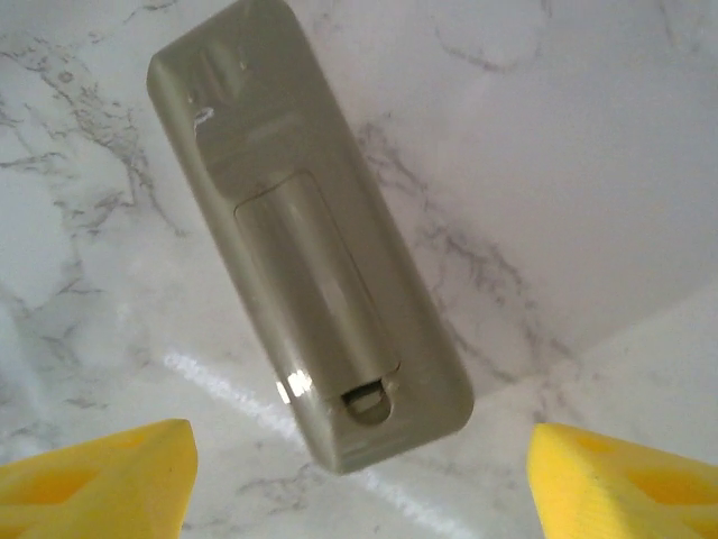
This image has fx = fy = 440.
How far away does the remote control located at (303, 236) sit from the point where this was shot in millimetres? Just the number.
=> 114
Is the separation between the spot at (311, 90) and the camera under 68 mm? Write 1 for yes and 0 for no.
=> 0
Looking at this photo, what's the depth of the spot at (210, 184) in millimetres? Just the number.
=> 120
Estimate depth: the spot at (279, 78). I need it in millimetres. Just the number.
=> 115
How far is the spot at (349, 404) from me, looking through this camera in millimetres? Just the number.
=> 113
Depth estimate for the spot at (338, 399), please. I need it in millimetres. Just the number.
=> 113
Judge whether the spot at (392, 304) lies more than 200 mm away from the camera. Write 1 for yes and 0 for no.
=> 0
